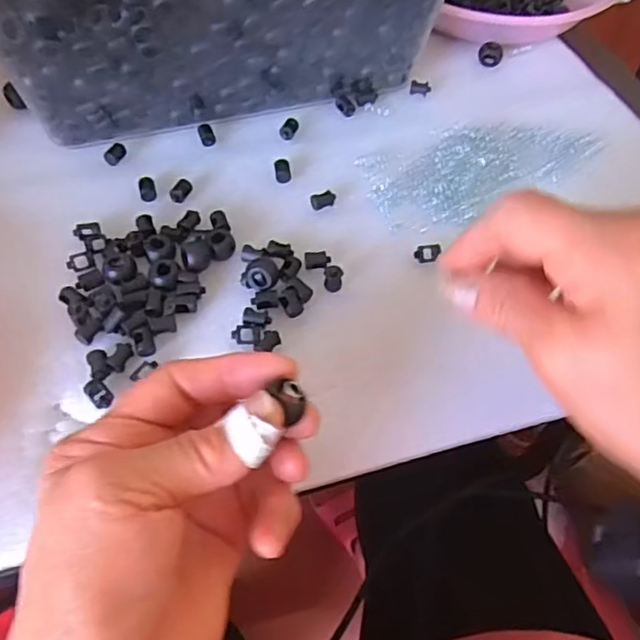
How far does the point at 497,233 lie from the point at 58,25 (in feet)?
0.81

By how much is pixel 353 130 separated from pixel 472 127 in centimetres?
7.8

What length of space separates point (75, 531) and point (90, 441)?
3.9 cm

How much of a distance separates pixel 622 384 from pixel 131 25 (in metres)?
0.29

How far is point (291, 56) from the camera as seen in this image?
0.38 metres

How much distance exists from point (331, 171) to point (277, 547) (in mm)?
242

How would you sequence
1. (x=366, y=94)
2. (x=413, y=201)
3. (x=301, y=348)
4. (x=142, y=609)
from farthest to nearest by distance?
(x=366, y=94) → (x=413, y=201) → (x=301, y=348) → (x=142, y=609)

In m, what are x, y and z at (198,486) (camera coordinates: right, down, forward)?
(-0.040, 0.055, 0.200)

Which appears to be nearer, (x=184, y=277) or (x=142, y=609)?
(x=142, y=609)

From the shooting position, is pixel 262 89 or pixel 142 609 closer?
pixel 142 609

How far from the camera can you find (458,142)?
39.5 centimetres

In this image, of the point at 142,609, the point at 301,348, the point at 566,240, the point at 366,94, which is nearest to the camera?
the point at 142,609

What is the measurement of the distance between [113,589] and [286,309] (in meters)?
0.17

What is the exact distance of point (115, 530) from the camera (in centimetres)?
18.1

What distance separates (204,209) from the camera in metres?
0.36

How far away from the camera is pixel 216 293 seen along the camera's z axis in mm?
327

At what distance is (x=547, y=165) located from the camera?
0.39 metres

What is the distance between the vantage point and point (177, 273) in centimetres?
32.8

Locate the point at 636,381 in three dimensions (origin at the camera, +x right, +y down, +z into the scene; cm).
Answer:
(9.9, 1.9, 19.2)

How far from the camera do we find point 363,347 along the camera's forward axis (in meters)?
0.31

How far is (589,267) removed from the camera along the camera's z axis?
0.644ft

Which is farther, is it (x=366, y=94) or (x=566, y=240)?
(x=366, y=94)

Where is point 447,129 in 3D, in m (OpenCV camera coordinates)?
(0.084, -0.125, 0.404)
